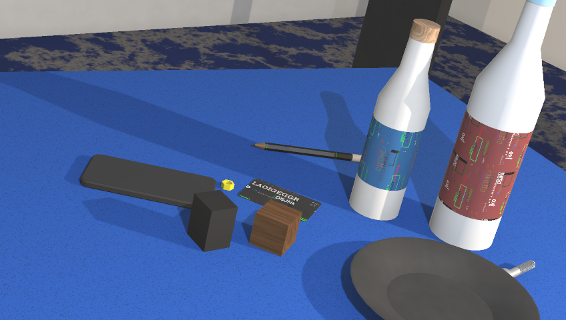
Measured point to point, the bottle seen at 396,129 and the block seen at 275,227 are 0.183 meters apart.
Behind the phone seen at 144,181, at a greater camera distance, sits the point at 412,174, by 0.179 meters.
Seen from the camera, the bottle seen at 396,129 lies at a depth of 0.984 meters.
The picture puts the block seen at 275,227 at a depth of 0.911 meters.
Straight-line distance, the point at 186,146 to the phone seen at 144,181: 0.127 meters.
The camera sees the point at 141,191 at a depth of 0.964 meters.
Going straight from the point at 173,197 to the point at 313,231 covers 0.157 meters.
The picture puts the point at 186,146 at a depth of 1.101 meters.
